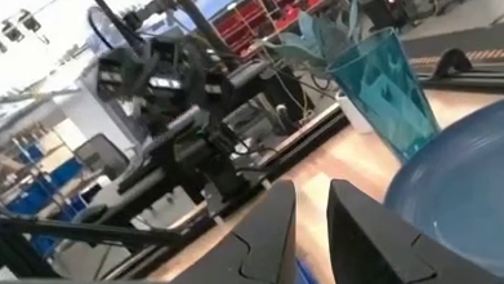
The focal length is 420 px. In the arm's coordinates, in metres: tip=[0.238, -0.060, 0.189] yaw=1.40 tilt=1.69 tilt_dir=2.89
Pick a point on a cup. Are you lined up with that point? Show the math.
Cup: pixel (389, 87)
Where the gripper would land if lowered straight down: below the image
Error right in the image ≈ 0.096 m
Error up in the image ≈ 0.380 m
Image right, in the arm's axes = (cos(yaw), sin(yaw)) = (cos(1.40), sin(1.40)) = (0.170, 0.985)
Image up, in the arm's axes = (-sin(yaw), cos(yaw)) = (-0.985, 0.170)
Move = error right × image right + error up × image up = 0.096 × (0.170, 0.985) + 0.380 × (-0.985, 0.170) = (-0.358, 0.159) m
Target = tip + move = (0.238, -0.060) + (-0.358, 0.159) = (-0.120, 0.099) m
Distance to move = √((-0.358)² + 0.159²) = 0.392 m
Lined up (within 0.02 m)? 0.392 ≥ 0.02, so no
